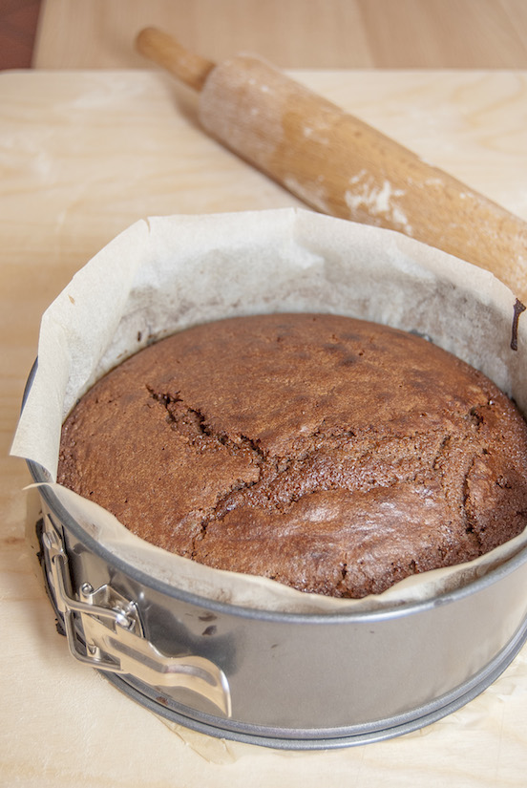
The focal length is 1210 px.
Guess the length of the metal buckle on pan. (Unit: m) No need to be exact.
about 0.10 metres
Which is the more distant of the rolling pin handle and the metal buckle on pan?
the rolling pin handle
